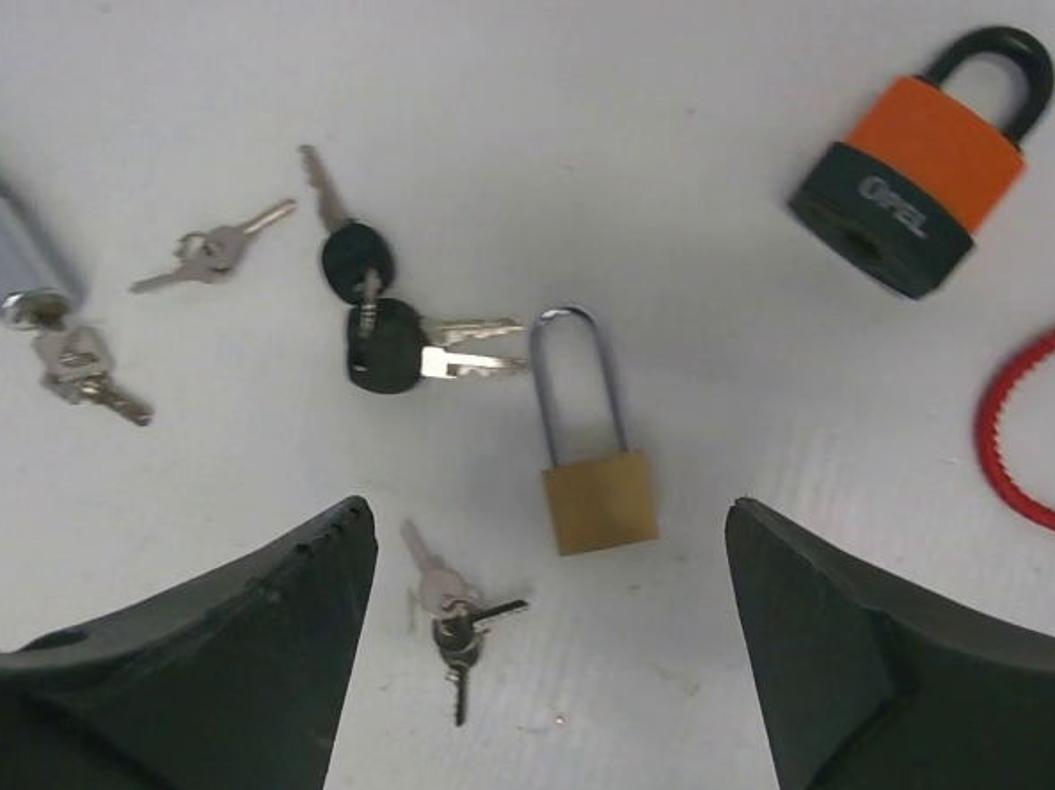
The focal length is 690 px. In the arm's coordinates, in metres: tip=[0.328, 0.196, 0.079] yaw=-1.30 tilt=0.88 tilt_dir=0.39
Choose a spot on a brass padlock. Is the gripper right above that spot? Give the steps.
Brass padlock: at (601, 497)
Where the gripper would land: (577, 491)
Error right in the image ≈ 0.007 m
Error up in the image ≈ -0.002 m
Image right, in the arm's axes = (cos(yaw), sin(yaw)) = (cos(-1.30), sin(-1.30)) = (0.267, -0.964)
Image up, in the arm's axes = (-sin(yaw), cos(yaw)) = (0.964, 0.267)
Move = error right × image right + error up × image up = 0.007 × (0.267, -0.964) + (-0.002) × (0.964, 0.267) = (0.000, -0.007) m
Goal = tip + move = (0.328, 0.196) + (0.000, -0.007) = (0.328, 0.189) m
Distance to move = √(0.000² + (-0.007)²) = 0.007 m
Lined up (within 0.02 m)? 0.007 < 0.02, so yes
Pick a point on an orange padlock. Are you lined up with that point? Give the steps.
Orange padlock: at (897, 196)
Where the gripper would land: (577, 491)
Error right in the image ≈ 0.083 m
Error up in the image ≈ 0.077 m
Image right, in the arm's axes = (cos(yaw), sin(yaw)) = (cos(-1.30), sin(-1.30)) = (0.267, -0.964)
Image up, in the arm's axes = (-sin(yaw), cos(yaw)) = (0.964, 0.267)
Move = error right × image right + error up × image up = 0.083 × (0.267, -0.964) + 0.077 × (0.964, 0.267) = (0.096, -0.059) m
Goal = tip + move = (0.328, 0.196) + (0.096, -0.059) = (0.424, 0.137) m
Distance to move = √(0.096² + (-0.059)²) = 0.113 m
Lined up (within 0.02 m)? 0.113 ≥ 0.02, so no
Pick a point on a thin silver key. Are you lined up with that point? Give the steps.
Thin silver key: at (333, 212)
Where the gripper would land: (577, 491)
Error right in the image ≈ -0.079 m
Error up in the image ≈ 0.086 m
Image right, in the arm's axes = (cos(yaw), sin(yaw)) = (cos(-1.30), sin(-1.30)) = (0.267, -0.964)
Image up, in the arm's axes = (-sin(yaw), cos(yaw)) = (0.964, 0.267)
Move = error right × image right + error up × image up = -0.079 × (0.267, -0.964) + 0.086 × (0.964, 0.267) = (0.062, 0.099) m
Goal = tip + move = (0.328, 0.196) + (0.062, 0.099) = (0.390, 0.295) m
Distance to move = √(0.062² + 0.099²) = 0.117 m
Lined up (within 0.02 m)? 0.117 ≥ 0.02, so no
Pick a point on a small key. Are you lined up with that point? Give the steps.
Small key: at (400, 355)
Where the gripper would land: (577, 491)
Error right in the image ≈ -0.052 m
Error up in the image ≈ 0.039 m
Image right, in the arm's axes = (cos(yaw), sin(yaw)) = (cos(-1.30), sin(-1.30)) = (0.267, -0.964)
Image up, in the arm's axes = (-sin(yaw), cos(yaw)) = (0.964, 0.267)
Move = error right × image right + error up × image up = -0.052 × (0.267, -0.964) + 0.039 × (0.964, 0.267) = (0.024, 0.061) m
Goal = tip + move = (0.328, 0.196) + (0.024, 0.061) = (0.352, 0.257) m
Distance to move = √(0.024² + 0.061²) = 0.066 m
Lined up (within 0.02 m)? 0.066 ≥ 0.02, so no
